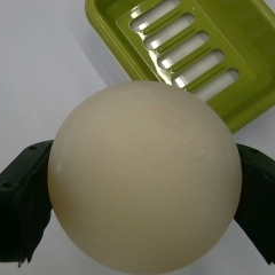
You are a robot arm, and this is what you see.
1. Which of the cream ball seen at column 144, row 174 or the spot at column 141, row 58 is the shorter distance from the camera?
It looks like the cream ball seen at column 144, row 174 is nearer.
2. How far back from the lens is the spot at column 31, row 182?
Estimated at 7.0 centimeters.
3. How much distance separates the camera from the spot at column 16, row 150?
I'd say 17.7 centimeters.
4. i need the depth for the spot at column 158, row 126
I'd estimate 7.4 centimeters.
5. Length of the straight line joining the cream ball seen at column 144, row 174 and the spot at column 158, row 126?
They're about 1.5 centimeters apart.
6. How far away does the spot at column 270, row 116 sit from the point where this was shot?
Somewhere near 18.7 centimeters.
